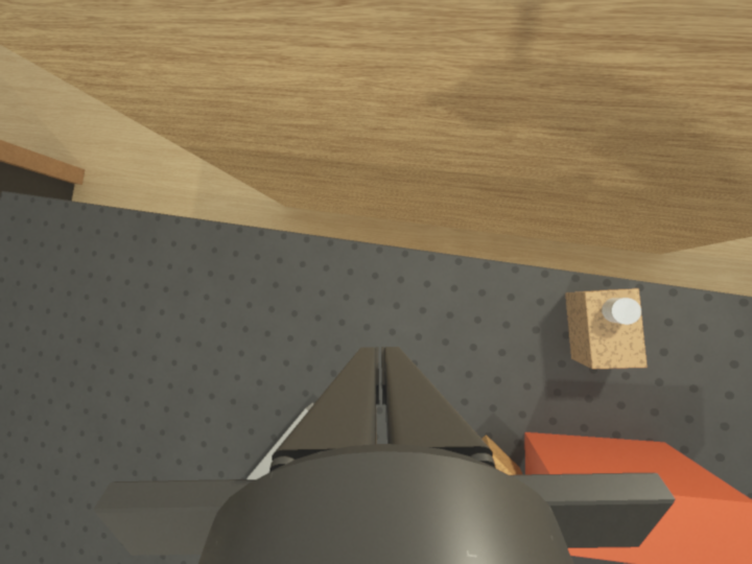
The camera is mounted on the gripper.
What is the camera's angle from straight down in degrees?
11 deg.

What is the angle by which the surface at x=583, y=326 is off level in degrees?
89 deg.

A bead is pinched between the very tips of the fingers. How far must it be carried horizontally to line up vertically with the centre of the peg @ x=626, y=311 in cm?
17.4 cm.

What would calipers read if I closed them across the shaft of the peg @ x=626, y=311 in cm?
2.2 cm.

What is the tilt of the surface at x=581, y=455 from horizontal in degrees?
90 deg.

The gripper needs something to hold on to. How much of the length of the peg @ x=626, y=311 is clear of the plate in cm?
2.0 cm.

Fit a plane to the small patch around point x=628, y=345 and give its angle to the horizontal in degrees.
0 deg.

